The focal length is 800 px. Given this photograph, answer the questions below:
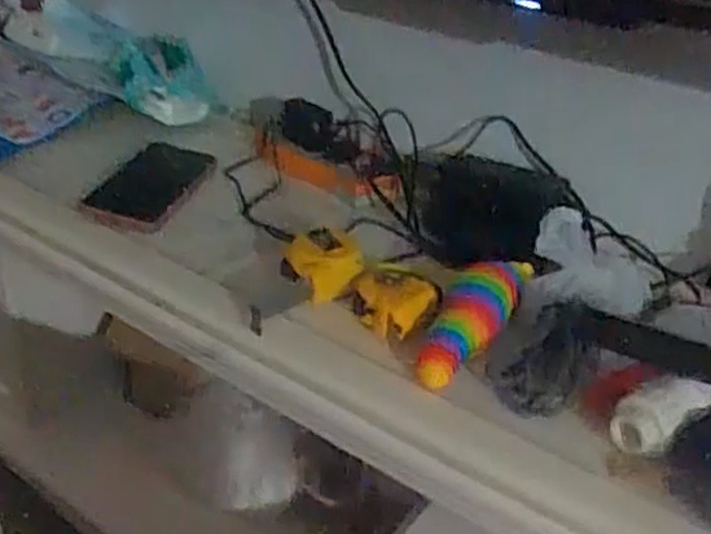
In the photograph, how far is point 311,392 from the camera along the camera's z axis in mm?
565

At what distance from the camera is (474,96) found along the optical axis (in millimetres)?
803

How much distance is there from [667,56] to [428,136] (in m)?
0.314

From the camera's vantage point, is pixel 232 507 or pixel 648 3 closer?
pixel 648 3

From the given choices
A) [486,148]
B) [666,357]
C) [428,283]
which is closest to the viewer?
[666,357]

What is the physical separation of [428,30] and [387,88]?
141mm

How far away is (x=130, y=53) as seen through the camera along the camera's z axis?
87.0 cm

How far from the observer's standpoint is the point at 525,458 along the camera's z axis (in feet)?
1.661

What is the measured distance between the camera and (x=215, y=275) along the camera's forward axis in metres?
0.651

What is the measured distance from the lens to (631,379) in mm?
542

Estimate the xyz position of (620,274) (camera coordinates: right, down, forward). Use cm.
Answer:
(19.9, 0.5, 60.9)

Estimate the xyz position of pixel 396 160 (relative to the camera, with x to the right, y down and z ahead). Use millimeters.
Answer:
(43, -110, 826)

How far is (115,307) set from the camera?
672mm

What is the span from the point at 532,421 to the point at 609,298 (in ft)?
0.394

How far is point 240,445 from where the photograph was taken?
0.851 metres

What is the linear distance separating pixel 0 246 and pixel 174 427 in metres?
0.266

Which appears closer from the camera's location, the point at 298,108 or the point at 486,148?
the point at 486,148

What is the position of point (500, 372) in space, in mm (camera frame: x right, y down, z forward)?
(100, 73, 556)

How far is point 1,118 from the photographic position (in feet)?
2.876

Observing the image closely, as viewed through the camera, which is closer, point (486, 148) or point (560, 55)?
point (560, 55)

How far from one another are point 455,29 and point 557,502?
1.385 feet

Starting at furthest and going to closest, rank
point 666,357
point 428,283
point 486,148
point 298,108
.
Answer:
point 298,108, point 486,148, point 428,283, point 666,357

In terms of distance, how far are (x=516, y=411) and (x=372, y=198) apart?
294 mm
